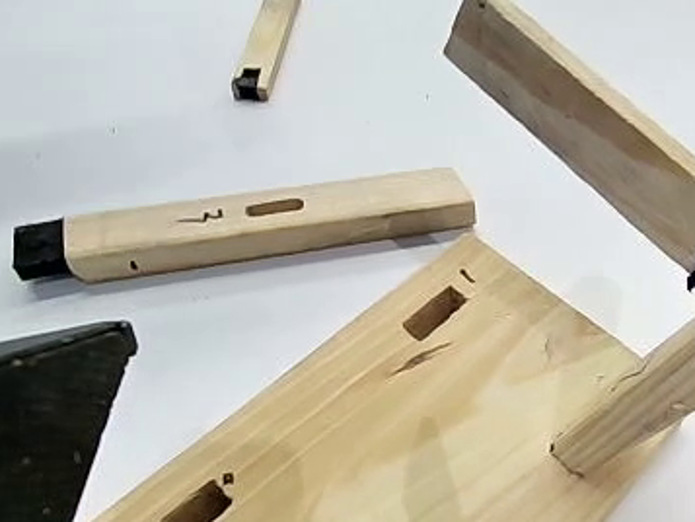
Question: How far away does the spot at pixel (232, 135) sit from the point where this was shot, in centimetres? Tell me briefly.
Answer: Its depth is about 40.8 cm.

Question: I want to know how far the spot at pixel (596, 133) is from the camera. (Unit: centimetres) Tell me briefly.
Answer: It's 17.0 cm away.

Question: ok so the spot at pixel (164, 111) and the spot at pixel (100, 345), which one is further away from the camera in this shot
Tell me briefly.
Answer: The spot at pixel (164, 111), I'd say.

